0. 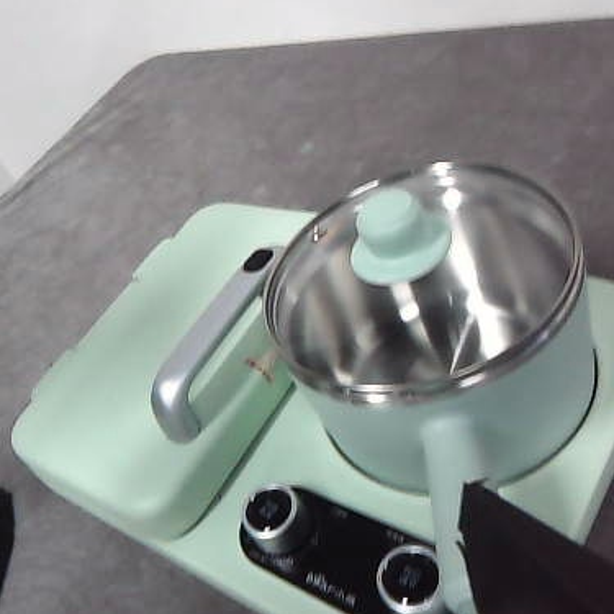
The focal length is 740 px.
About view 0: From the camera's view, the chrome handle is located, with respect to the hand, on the left.
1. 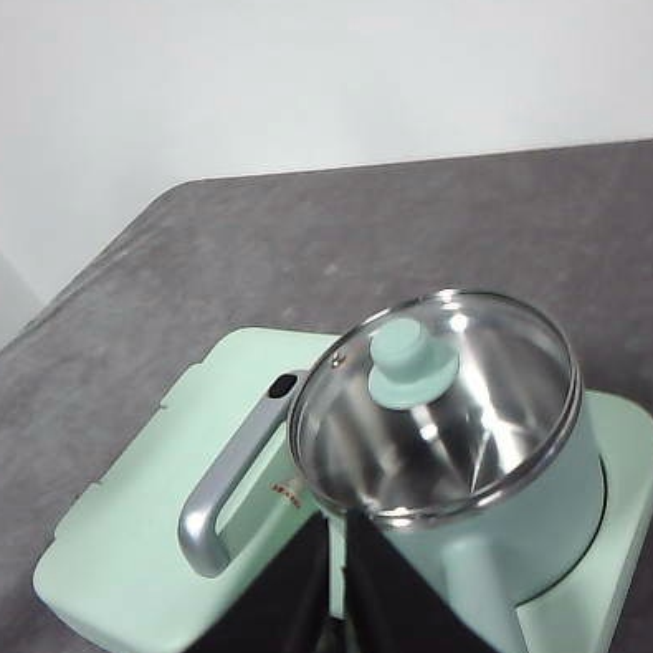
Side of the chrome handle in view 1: left.
